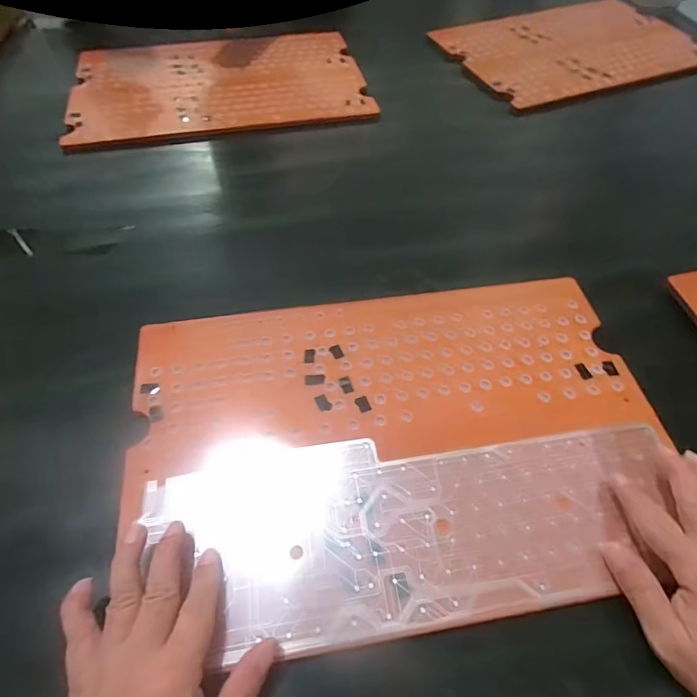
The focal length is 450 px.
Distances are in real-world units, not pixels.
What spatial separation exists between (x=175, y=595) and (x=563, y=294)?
0.424 meters

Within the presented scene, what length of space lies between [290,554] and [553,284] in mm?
363

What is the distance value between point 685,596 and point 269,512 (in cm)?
27.5

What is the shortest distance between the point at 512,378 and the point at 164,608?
1.023 feet

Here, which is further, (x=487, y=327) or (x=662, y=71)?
(x=662, y=71)

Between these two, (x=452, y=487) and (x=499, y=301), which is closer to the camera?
(x=452, y=487)

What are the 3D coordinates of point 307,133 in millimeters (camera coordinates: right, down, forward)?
(-56, -295, 611)

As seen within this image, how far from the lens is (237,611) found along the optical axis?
0.290m

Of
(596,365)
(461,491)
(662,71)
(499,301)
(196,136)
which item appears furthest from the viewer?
(662,71)

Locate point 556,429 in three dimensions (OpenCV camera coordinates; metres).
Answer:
(0.172, 0.067, 0.369)

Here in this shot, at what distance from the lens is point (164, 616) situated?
0.260 m

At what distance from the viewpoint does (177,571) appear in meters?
0.278

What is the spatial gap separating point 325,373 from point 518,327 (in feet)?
0.627

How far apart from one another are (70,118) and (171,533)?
596 mm

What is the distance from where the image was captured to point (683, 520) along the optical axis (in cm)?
30.3

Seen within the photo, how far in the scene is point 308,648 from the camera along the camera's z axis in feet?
0.919

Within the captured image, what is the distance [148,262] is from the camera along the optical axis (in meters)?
0.492

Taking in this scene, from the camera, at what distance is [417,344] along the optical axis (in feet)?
1.353

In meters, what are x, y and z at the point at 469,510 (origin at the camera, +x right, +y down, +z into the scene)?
(0.089, 0.119, 0.329)

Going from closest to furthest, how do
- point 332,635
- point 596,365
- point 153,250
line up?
point 332,635 < point 596,365 < point 153,250

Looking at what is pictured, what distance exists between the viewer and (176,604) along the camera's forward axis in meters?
0.268

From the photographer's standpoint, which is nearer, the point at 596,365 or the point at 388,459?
the point at 388,459

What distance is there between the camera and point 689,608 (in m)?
0.272
